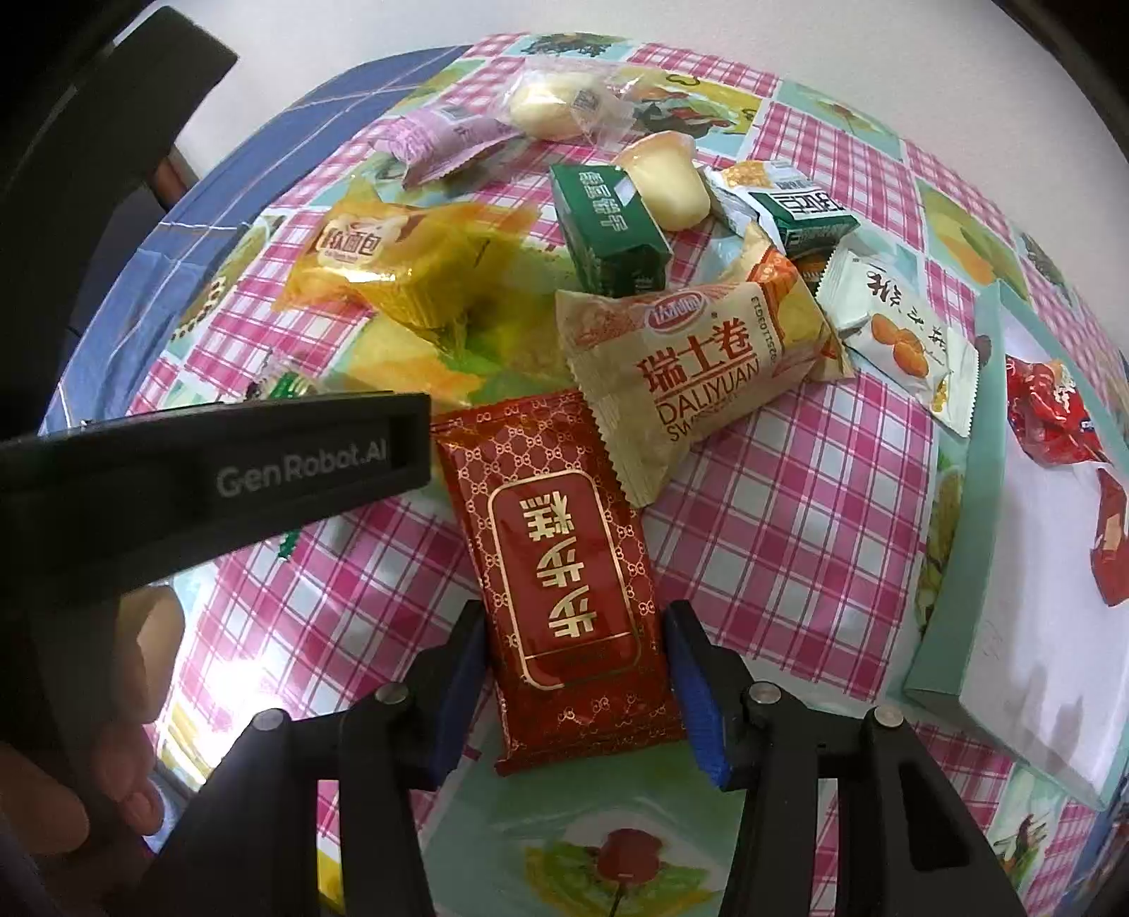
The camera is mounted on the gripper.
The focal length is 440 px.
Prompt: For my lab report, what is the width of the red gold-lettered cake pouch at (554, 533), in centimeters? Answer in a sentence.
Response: The estimated width of the red gold-lettered cake pouch at (554, 533) is 4.5 centimeters.

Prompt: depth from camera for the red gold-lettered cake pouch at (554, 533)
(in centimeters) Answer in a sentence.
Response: From where the picture was taken, the red gold-lettered cake pouch at (554, 533) is about 11.8 centimeters away.

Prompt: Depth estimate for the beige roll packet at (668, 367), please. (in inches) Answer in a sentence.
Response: The depth of the beige roll packet at (668, 367) is 4.3 inches.

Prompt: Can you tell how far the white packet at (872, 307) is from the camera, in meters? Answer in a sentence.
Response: The white packet at (872, 307) appears at a camera distance of 0.132 meters.

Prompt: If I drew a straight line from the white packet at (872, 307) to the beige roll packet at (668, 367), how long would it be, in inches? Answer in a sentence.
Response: Measured in 3D, the distance from the white packet at (872, 307) to the beige roll packet at (668, 367) is 4.2 inches.

